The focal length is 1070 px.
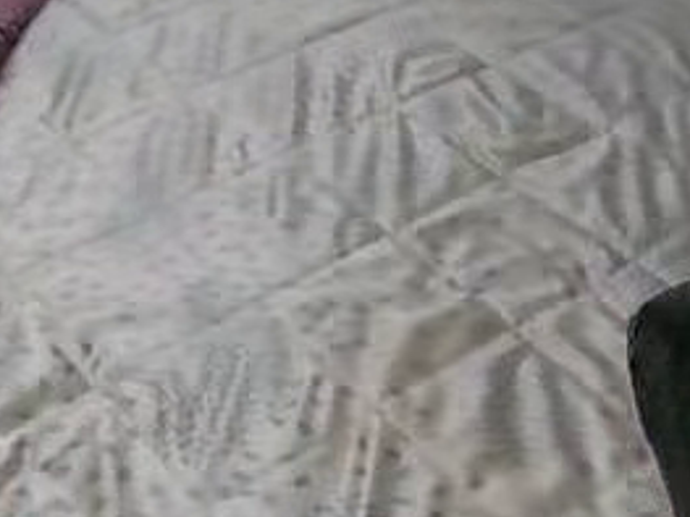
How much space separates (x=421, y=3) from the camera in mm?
789

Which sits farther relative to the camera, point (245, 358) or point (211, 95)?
point (211, 95)

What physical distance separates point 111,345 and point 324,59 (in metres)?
0.29

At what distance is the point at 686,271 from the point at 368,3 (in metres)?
0.31

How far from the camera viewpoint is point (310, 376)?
521 millimetres

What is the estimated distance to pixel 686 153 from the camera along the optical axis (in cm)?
68.2

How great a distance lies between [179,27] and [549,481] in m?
0.42

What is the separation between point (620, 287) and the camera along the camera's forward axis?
1.924 feet

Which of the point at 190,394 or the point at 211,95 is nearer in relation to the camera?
the point at 190,394

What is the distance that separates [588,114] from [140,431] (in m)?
0.37

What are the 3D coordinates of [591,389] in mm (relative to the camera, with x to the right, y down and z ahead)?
(116, 63, 532)

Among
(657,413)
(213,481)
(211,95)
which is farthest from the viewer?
(211,95)

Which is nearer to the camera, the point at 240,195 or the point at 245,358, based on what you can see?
the point at 245,358

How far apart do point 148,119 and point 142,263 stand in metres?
0.13

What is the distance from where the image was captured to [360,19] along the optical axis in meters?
0.77

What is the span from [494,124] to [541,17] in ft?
0.47

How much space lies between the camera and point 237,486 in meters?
0.47

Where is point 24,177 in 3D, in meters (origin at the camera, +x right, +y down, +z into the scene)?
(-0.189, -0.048, 0.615)

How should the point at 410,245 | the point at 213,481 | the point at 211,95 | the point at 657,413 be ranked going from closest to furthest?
the point at 657,413 → the point at 213,481 → the point at 410,245 → the point at 211,95

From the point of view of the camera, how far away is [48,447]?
1.569 ft

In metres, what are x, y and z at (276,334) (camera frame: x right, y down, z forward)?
(-0.035, 0.039, 0.540)

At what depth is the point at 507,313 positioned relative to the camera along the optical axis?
0.56 m

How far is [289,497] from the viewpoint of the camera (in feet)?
1.54
